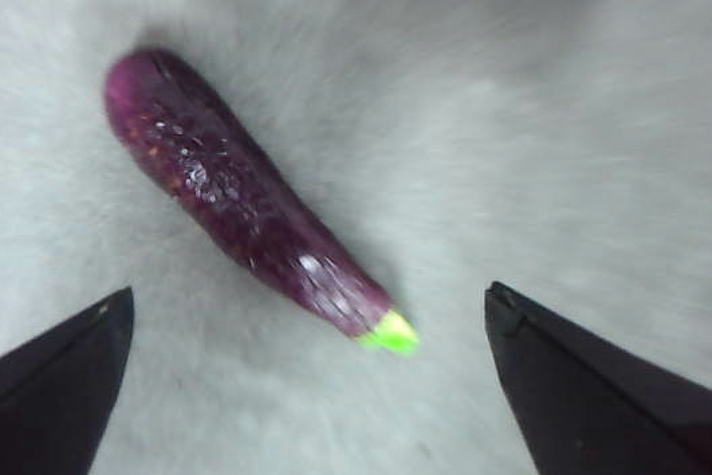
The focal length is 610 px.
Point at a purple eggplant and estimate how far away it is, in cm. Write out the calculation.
Position in the image: (240, 207)
Edges: (119, 61), (359, 341)
Span in the image = sqrt((359 - 119)**2 + (341 - 61)**2) = 369 px
Actual span ~ 15.6 cm
Distance = focal length * actual span / span in the image = 610 * 15.6 / 369 = 25.8 cm
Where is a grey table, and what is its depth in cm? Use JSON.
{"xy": [570, 59], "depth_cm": 28.3}
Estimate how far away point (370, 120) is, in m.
0.276
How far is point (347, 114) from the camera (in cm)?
27.5
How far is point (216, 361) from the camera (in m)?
0.281
